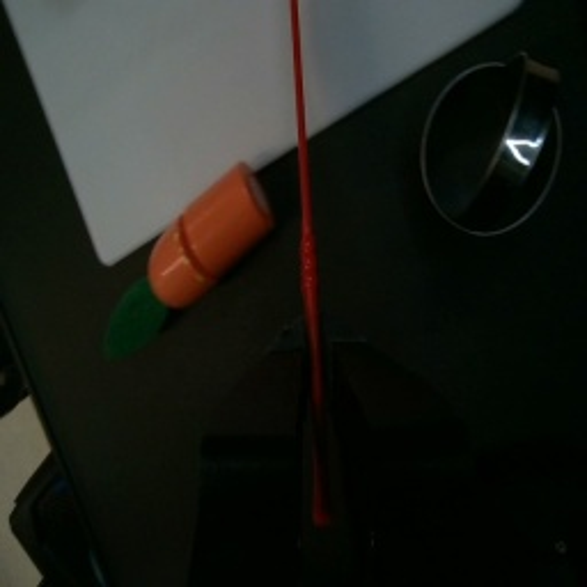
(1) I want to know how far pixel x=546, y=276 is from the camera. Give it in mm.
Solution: Roughly 181 mm from the viewpoint.
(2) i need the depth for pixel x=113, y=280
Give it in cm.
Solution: Around 25 cm.
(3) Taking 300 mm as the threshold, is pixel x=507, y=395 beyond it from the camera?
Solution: No
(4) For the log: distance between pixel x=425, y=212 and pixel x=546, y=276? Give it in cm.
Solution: Close to 7 cm.
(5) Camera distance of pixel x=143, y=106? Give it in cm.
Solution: Close to 22 cm.
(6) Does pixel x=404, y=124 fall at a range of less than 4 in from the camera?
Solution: No
